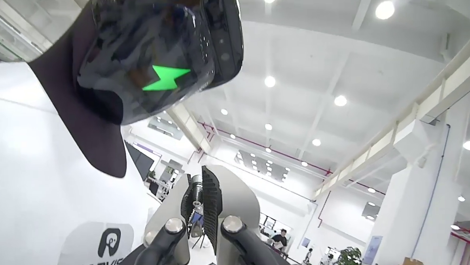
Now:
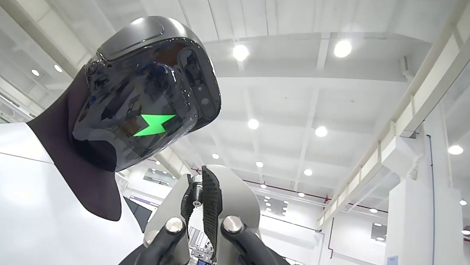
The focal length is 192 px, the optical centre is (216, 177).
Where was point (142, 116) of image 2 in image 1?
[153, 67]
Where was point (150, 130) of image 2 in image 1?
[161, 85]
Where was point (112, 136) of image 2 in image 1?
[120, 88]
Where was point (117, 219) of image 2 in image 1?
[122, 175]
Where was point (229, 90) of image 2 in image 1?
[251, 39]
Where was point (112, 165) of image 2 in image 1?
[118, 117]
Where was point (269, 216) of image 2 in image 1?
[268, 181]
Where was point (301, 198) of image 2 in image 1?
[303, 168]
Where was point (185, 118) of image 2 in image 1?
[201, 72]
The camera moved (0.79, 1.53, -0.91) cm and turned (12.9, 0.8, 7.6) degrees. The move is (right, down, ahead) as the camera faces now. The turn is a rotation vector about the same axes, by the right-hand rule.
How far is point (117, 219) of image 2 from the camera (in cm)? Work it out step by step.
In image 1: (122, 175)
Lens distortion: small
With the camera's turn undone = (122, 175) rotated by (-12.9, -0.8, -7.6) degrees = (119, 232)
Parallax in y = 232 - 219 = 13 px
Pixels from centre = 232 - 177 = 55 px
Depth = (focal length * move down - pixels from centre * move ahead) / parallax = (192 * 1.53 - 55 * (-0.91)) / 13 = (293.76 - (-50.05)) / 13 = 343.81 / 13 = 26.4 cm
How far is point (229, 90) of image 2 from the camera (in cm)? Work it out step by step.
In image 1: (251, 39)
Lens distortion: too large to triangulate
Depth by eye ~ 529.7 cm
